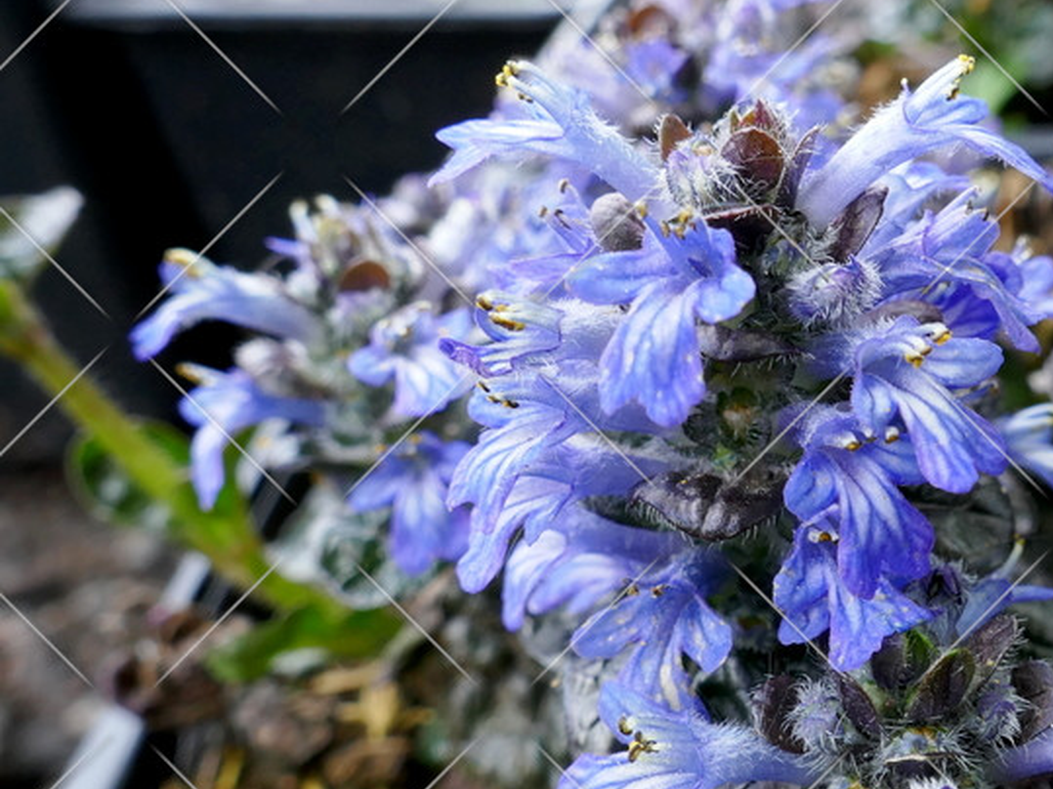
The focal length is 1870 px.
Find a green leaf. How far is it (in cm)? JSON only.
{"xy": [303, 643], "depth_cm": 20.7}
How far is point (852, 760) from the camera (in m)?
0.15
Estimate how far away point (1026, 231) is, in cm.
23.3
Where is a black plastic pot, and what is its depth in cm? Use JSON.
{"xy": [274, 94], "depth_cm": 27.7}
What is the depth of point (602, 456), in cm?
15.5
